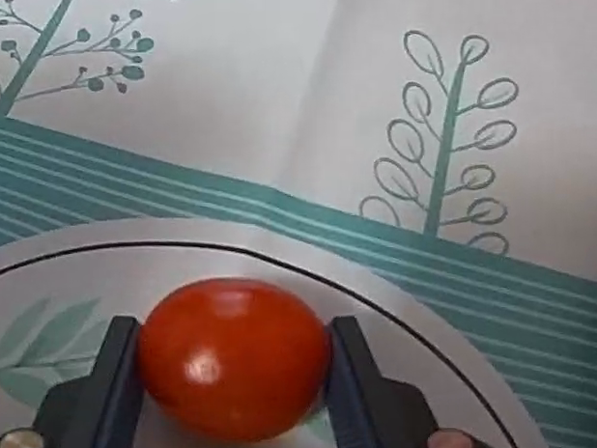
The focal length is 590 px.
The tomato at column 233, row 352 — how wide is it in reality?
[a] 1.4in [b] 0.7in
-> [a]
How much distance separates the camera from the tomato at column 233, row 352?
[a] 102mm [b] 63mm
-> [a]
